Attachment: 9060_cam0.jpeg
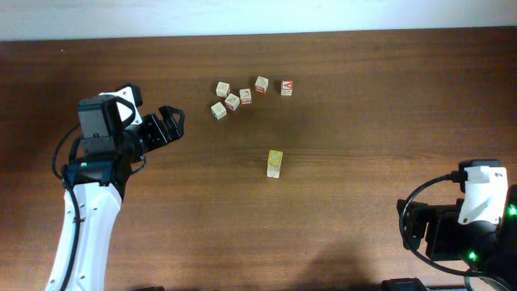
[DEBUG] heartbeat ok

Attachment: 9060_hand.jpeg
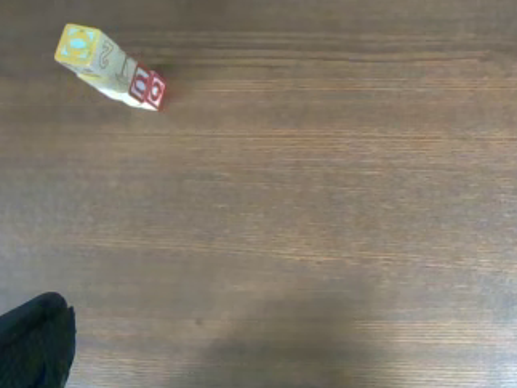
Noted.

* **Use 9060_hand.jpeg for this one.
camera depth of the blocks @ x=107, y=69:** 41 centimeters
